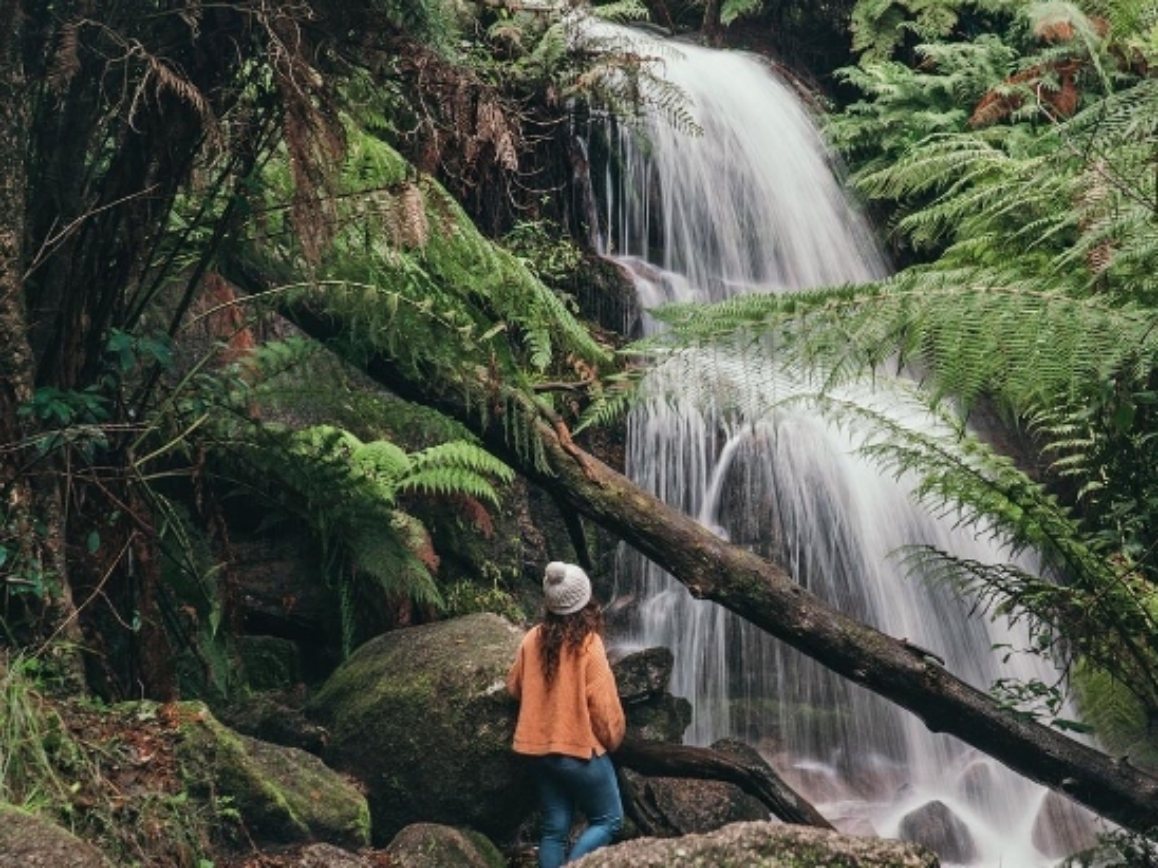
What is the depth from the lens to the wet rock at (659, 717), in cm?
603.5
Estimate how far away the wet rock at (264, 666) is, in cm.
578.1
